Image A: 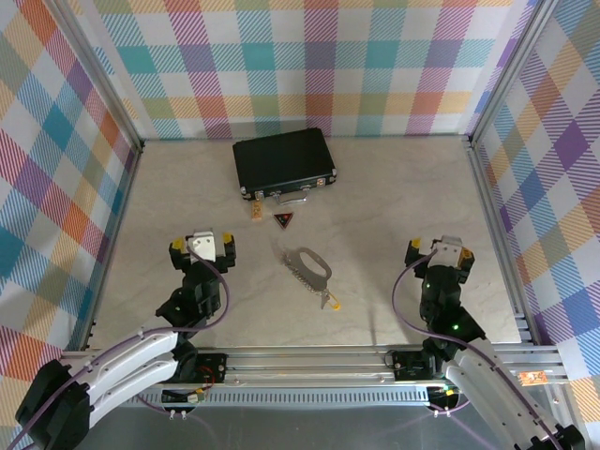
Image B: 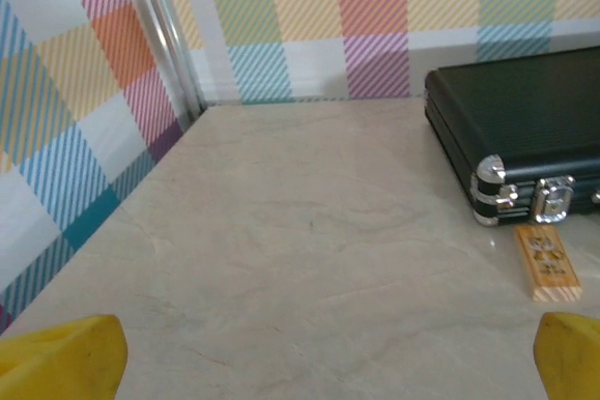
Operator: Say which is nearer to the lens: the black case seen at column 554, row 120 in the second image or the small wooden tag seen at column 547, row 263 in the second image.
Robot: the small wooden tag
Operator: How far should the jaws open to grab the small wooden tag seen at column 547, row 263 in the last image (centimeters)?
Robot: 3.1 cm
